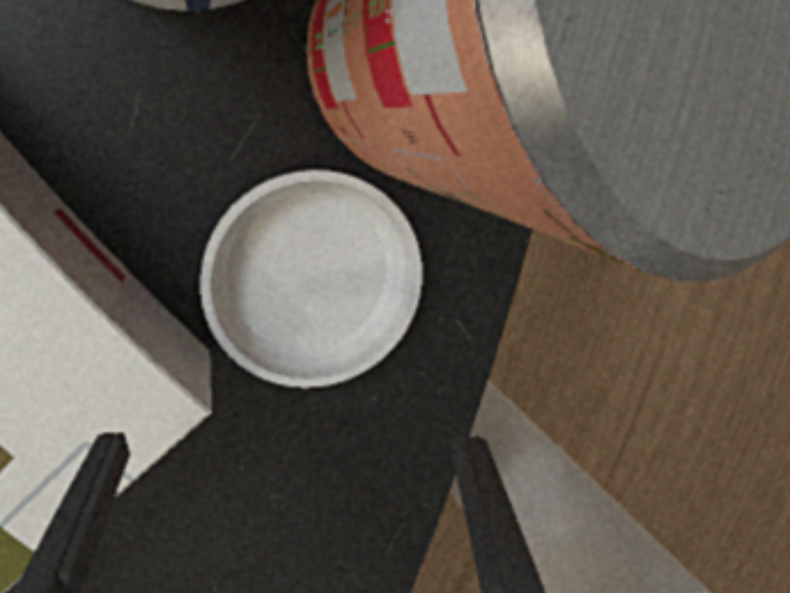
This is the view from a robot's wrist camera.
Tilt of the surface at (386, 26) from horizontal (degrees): 90°
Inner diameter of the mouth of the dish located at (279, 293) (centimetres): 5.4 centimeters
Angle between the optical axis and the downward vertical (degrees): 25°
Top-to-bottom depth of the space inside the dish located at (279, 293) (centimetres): 1.1 centimeters
